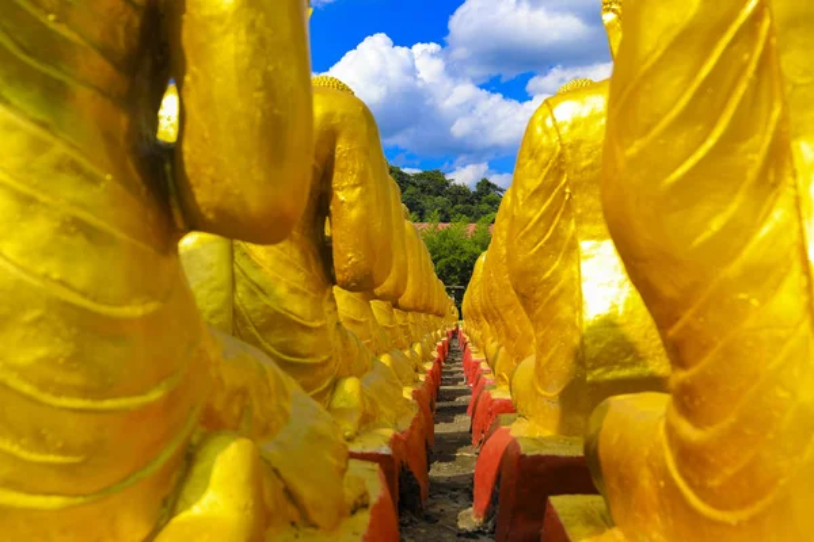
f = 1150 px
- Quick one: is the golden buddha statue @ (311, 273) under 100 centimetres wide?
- yes
